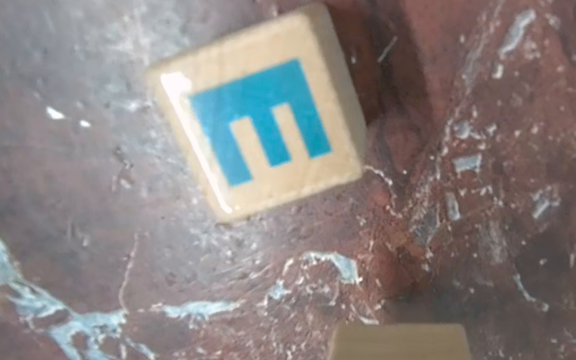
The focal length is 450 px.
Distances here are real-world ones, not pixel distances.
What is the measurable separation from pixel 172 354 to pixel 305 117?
0.306 ft

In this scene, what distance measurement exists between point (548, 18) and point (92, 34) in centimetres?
10.2

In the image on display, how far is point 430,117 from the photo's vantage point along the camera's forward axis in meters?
0.104

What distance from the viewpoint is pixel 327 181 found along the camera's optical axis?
0.084m

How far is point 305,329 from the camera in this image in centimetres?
13.4

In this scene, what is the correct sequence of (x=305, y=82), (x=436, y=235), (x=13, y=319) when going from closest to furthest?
1. (x=305, y=82)
2. (x=436, y=235)
3. (x=13, y=319)

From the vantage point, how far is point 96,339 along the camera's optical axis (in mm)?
146

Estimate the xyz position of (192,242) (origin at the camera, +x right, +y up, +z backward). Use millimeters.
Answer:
(-23, -15, -129)

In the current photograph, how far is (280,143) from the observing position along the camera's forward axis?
82 millimetres

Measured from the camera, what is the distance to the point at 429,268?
0.120 m

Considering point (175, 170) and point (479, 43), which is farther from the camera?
point (175, 170)

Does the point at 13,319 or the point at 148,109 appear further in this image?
the point at 13,319

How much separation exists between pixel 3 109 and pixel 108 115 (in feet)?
0.077

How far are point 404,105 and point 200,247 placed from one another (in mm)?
65

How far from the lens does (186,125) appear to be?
8.4 centimetres

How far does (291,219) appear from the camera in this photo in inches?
4.78

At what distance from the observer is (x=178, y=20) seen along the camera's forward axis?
10.8 cm

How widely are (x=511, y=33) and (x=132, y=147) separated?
0.308 feet

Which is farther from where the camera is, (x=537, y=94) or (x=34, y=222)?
(x=34, y=222)

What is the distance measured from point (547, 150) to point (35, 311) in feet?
0.473

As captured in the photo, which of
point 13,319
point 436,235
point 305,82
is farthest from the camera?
point 13,319

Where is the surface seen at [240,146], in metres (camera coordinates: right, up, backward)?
(-0.007, 0.006, -0.084)

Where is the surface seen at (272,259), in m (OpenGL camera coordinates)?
(-0.003, -0.020, -0.127)
